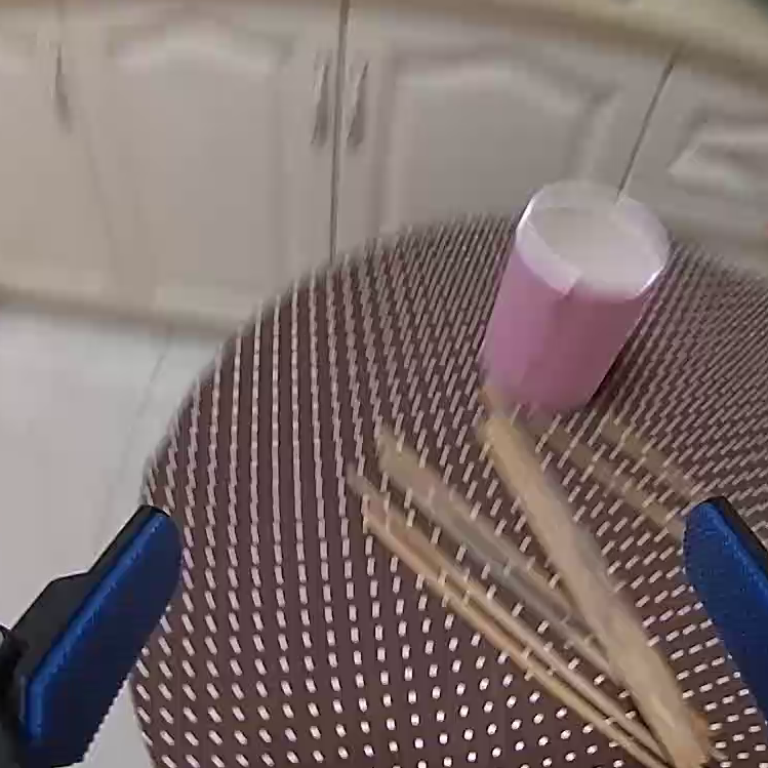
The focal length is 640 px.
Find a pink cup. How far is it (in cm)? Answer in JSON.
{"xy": [573, 332], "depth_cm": 32.7}
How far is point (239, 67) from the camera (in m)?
0.74
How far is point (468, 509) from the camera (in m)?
0.33
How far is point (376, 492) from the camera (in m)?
0.33
